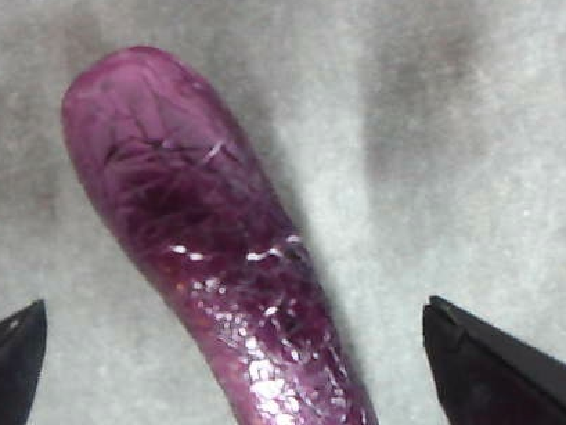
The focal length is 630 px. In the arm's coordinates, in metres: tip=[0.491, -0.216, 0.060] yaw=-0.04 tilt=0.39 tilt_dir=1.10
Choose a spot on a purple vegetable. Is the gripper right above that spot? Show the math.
Purple vegetable: at (219, 277)
Going straight down, the gripper lands at: (228, 312)
Error right in the image ≈ -0.002 m
Error up in the image ≈ 0.008 m
Image right, in the arm's axes = (cos(yaw), sin(yaw)) = (cos(-0.04), sin(-0.04)) = (0.999, -0.040)
Image up, in the arm's axes = (-sin(yaw), cos(yaw)) = (0.040, 0.999)
Move = error right × image right + error up × image up = -0.002 × (0.999, -0.040) + 0.008 × (0.040, 0.999) = (-0.002, 0.008) m
New position = tip + move = (0.491, -0.216) + (-0.002, 0.008) = (0.489, -0.208) m
Length of the move = √((-0.002)² + 0.008²) = 0.008 m
Lined up (within 0.02 m)? 0.008 < 0.02, so yes
